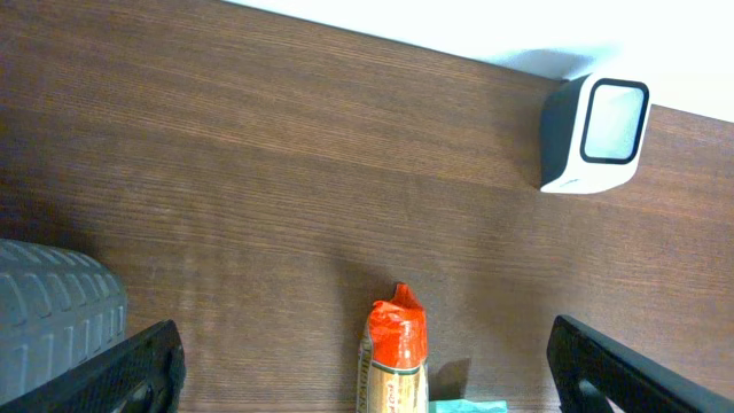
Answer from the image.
Prompt: Lateral offset, tool tip to the grey ribbed bin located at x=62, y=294, in millimetres?
Response: That's 192 mm to the left.

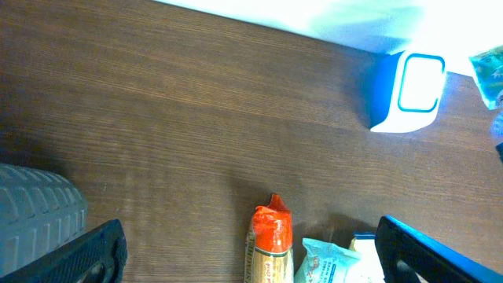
Prompt: Lateral offset, tool tip to the grey ribbed bin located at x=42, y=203, in millimetres?
Response: That's 191 mm to the left.

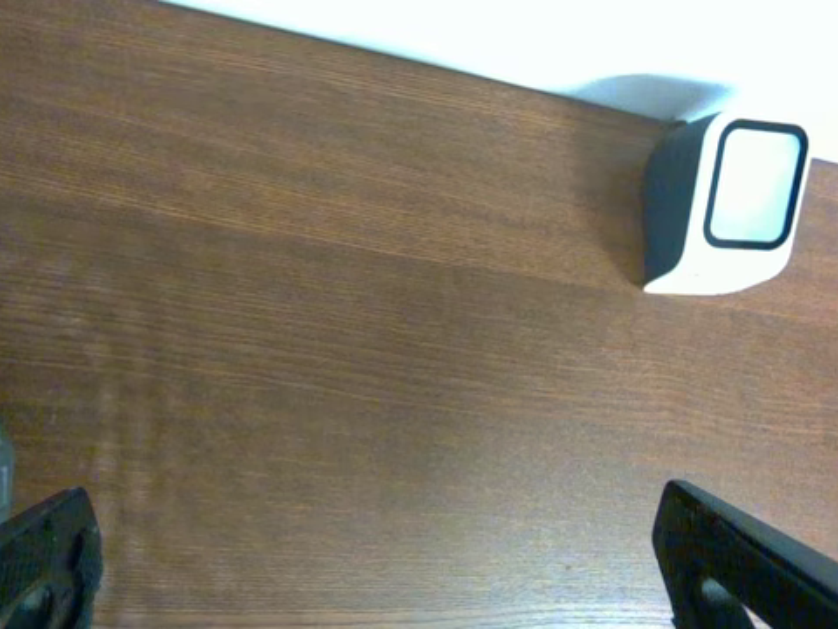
Prompt: Lateral offset, tool tip to the white barcode scanner, in millimetres?
Response: That's 237 mm to the right.

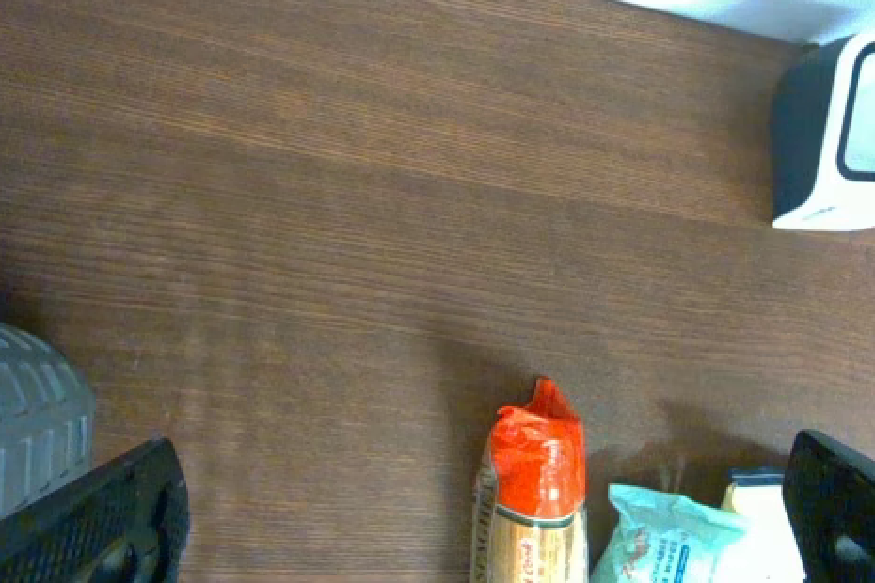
Prompt: Lateral offset, tool tip to the bag located at x=531, y=484, in millimetres?
Response: That's 23 mm to the right.

